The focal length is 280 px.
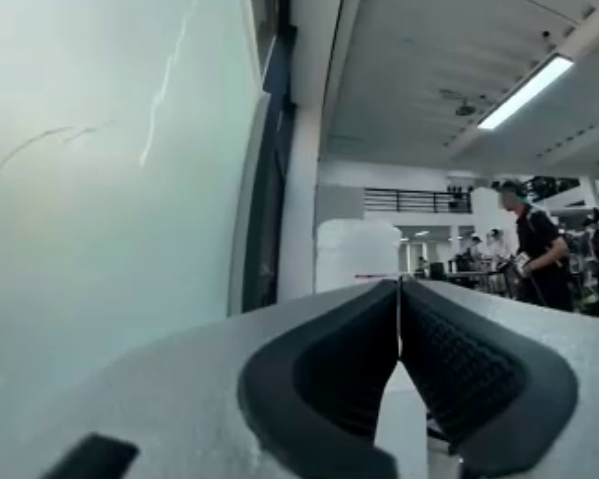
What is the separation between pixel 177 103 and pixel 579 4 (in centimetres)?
245.8

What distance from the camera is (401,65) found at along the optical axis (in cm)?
190.1

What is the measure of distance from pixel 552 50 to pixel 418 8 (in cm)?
129.1

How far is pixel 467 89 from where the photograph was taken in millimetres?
2011

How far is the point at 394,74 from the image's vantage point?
6.719 feet

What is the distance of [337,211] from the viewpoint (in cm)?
229.6

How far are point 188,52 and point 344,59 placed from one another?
1687 mm

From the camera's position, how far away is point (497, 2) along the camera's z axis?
1.03 m

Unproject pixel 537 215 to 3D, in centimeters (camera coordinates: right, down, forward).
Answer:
(158.9, -5.2, 144.9)

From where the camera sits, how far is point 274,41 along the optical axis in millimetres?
1416

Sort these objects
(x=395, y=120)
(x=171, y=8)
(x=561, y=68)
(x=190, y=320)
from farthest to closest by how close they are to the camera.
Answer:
(x=395, y=120) → (x=561, y=68) → (x=190, y=320) → (x=171, y=8)

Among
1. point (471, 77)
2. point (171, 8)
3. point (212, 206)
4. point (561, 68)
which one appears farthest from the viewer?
point (471, 77)

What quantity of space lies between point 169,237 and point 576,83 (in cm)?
332.5

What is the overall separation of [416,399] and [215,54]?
3.693 feet

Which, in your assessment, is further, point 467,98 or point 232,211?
point 467,98

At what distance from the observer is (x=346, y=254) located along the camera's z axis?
82.1 centimetres

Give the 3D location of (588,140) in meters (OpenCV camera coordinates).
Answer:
(3.855, -1.066, 2.221)

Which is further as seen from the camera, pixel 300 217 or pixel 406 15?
pixel 300 217

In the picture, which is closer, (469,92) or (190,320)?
(190,320)

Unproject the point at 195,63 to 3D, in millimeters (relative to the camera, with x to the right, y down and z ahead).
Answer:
(-278, -395, 594)

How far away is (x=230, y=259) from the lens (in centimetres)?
127.4

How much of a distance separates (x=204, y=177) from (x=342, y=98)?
7.352 feet

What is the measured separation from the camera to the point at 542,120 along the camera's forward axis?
220.0cm
